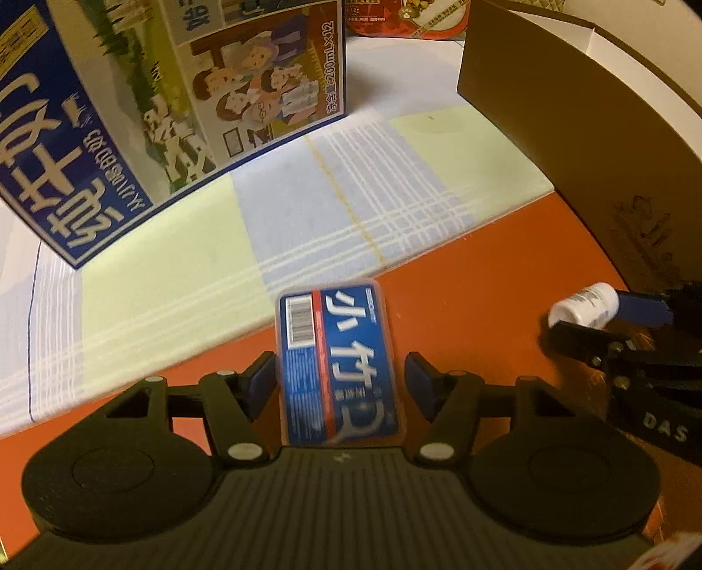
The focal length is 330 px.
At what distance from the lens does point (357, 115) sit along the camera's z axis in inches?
10.84

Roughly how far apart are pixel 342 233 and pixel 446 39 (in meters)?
0.404

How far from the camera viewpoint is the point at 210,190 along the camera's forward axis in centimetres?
23.5

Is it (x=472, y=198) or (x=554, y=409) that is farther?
(x=472, y=198)

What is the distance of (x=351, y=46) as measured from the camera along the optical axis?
364 mm

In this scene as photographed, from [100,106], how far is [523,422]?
243 millimetres

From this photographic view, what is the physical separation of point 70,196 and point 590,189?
14.89 inches

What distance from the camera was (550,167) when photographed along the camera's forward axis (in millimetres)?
225

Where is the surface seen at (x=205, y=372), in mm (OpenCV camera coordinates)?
(-78, 54, 170)

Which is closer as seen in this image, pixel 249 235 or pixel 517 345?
pixel 517 345

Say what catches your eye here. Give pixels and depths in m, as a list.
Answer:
- blue card case (340, 364): 0.137 m

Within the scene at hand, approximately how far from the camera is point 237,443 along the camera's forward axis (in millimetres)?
64

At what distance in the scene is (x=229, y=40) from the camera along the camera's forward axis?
0.517 ft

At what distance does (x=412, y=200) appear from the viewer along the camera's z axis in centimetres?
22.3

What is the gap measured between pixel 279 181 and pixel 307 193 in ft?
0.087

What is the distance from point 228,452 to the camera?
6.0cm

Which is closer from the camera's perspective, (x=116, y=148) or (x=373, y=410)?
(x=373, y=410)

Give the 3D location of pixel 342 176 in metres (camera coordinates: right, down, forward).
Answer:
(0.000, -0.076, 0.236)
